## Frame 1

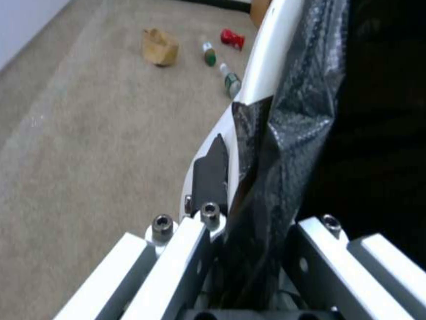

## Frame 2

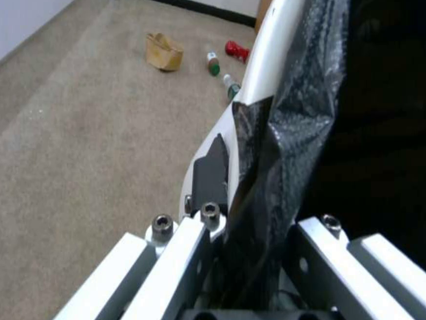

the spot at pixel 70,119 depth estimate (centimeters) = 66.9
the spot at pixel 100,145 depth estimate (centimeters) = 63.4
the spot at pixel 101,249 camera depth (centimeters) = 46.6
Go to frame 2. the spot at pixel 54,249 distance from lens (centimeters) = 44.4
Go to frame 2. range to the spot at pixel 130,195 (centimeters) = 55.9
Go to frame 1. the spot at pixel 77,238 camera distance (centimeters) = 48.4
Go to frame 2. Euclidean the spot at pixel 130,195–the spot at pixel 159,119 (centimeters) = 26.1
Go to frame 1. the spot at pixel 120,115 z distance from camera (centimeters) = 73.8
